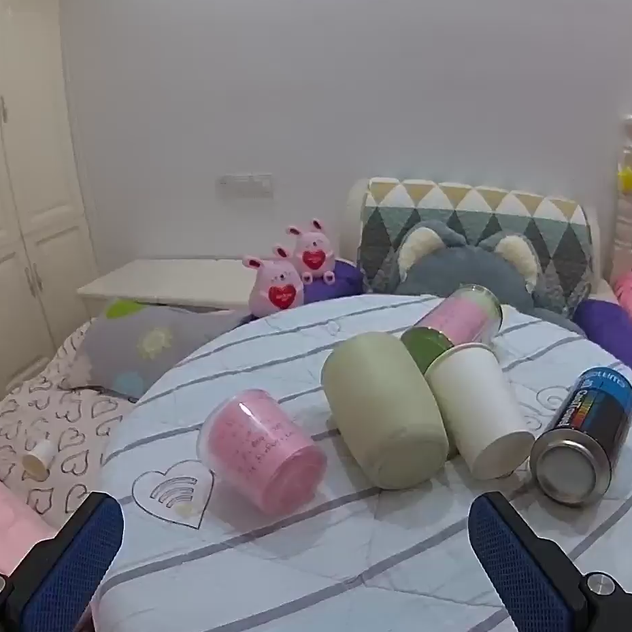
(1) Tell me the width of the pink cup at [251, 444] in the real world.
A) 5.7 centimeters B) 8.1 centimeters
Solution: A
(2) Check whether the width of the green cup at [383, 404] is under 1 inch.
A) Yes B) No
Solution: B
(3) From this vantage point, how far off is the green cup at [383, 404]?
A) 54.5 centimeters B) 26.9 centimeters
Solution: B
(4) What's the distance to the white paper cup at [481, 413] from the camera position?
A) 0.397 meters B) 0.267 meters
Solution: B
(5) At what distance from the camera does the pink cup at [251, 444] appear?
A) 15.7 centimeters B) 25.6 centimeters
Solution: B
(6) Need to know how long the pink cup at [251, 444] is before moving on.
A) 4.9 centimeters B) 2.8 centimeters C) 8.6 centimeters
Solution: C
